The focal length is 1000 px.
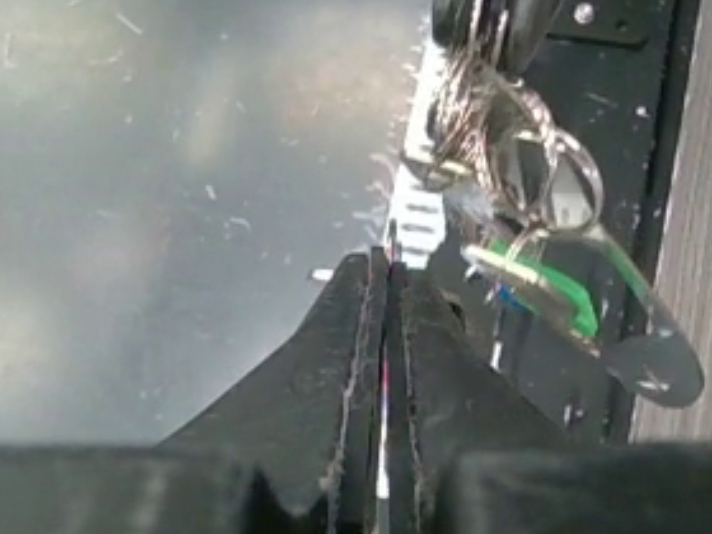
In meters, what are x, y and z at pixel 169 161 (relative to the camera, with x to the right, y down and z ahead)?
(-0.104, -0.060, 0.561)

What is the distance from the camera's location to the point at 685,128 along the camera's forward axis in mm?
502

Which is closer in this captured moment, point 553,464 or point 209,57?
point 553,464

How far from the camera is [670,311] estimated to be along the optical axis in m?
0.48

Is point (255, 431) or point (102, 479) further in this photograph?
point (255, 431)

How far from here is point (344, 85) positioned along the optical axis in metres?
0.55

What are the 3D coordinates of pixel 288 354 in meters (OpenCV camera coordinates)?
(-0.007, 0.009, 0.102)

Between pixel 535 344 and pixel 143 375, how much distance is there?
0.676 ft

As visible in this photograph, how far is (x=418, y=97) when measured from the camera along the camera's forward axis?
534mm

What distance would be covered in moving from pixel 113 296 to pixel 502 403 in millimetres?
485

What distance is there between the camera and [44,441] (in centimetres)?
54.5

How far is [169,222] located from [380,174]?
12.0cm

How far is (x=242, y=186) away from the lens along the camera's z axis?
54.8 cm

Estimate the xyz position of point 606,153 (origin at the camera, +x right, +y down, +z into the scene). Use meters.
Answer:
(0.130, -0.059, 0.508)

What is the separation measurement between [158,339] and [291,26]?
0.19 metres

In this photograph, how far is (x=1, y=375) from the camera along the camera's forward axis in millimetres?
559

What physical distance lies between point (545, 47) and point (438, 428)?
1.537ft

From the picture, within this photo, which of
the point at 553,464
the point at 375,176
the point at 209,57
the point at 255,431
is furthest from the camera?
the point at 209,57

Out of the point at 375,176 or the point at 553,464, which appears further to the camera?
the point at 375,176

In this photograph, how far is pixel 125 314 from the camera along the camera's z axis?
549mm

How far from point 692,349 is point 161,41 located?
1.114ft

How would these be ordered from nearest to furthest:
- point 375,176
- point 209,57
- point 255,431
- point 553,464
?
point 553,464 → point 255,431 → point 375,176 → point 209,57

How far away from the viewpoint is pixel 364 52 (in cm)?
54.8
